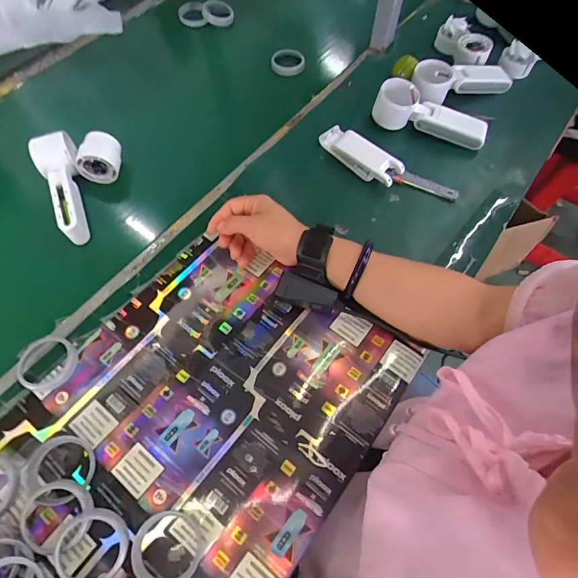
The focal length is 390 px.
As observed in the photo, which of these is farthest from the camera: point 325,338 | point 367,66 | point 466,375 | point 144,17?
point 144,17

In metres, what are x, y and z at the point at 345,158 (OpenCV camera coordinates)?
(0.081, -0.186, 0.552)

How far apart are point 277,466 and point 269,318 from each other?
6.27 inches

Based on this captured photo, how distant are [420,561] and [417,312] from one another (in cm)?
25.9

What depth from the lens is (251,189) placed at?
53.3cm

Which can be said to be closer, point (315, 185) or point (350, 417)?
point (350, 417)

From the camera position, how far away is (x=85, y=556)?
1.128 feet

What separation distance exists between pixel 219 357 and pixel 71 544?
0.211 metres

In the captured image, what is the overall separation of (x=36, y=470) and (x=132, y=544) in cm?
11.9

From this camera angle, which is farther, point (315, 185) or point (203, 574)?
point (315, 185)

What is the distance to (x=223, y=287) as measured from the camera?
47.8cm

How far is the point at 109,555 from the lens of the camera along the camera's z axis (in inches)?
13.56

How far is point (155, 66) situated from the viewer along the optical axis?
95.0 cm

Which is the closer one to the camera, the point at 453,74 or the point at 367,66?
the point at 453,74

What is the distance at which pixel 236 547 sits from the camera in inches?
13.80

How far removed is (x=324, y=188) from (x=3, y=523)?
515 mm

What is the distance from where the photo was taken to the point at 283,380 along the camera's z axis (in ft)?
1.387

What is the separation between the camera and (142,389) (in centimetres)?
41.8

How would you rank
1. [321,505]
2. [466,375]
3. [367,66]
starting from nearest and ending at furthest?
1. [466,375]
2. [321,505]
3. [367,66]

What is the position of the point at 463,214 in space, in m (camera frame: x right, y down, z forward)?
(0.232, -0.099, 0.515)

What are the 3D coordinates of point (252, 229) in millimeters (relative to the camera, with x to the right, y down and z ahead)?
(-41, -67, 433)

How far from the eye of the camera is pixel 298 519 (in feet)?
1.186

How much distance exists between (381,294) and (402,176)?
8.04 inches
